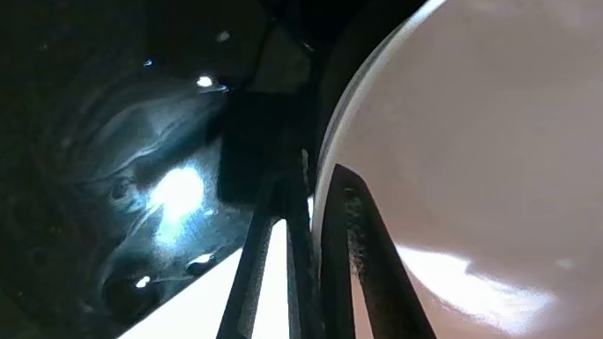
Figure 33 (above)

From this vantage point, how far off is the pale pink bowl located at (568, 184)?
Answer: 0.170 m
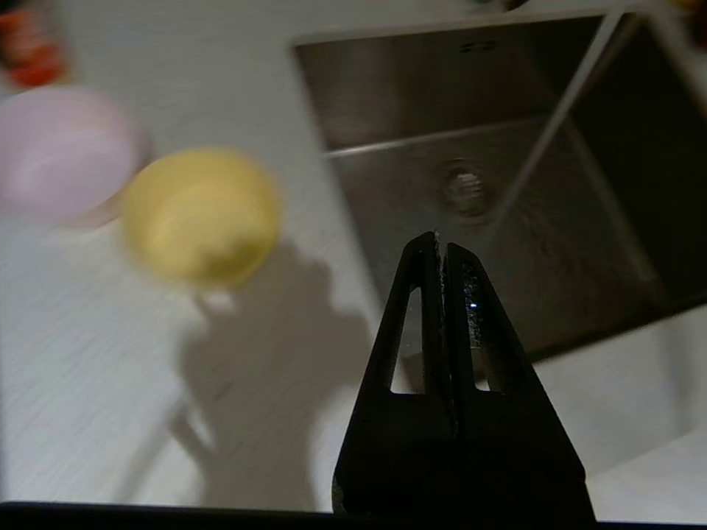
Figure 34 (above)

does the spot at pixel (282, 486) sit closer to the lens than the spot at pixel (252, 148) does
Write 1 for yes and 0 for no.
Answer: 1
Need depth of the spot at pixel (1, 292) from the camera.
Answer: 0.390 m
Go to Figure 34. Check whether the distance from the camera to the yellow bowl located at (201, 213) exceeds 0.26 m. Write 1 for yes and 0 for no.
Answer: 1
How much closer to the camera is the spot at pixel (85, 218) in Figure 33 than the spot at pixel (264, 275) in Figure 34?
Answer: 0.255 m
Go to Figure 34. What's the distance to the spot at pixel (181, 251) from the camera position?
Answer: 0.424 m
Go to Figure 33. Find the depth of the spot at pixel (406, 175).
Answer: 0.166 m
